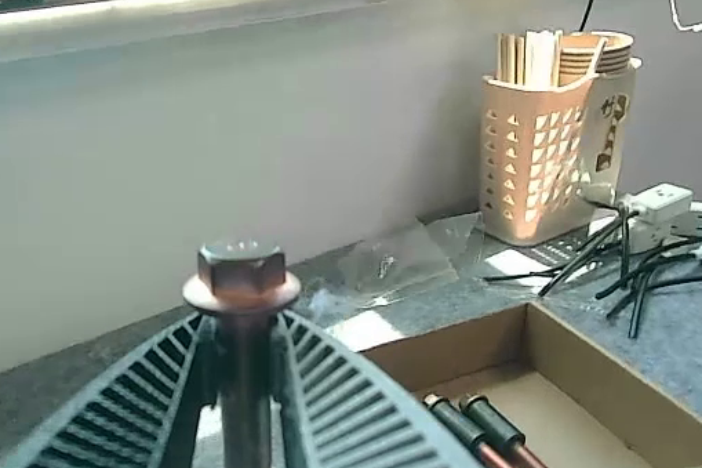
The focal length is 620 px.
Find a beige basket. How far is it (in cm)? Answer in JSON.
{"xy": [550, 141], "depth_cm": 61.4}
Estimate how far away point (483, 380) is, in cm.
44.8
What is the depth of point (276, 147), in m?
0.588
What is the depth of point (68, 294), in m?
0.526
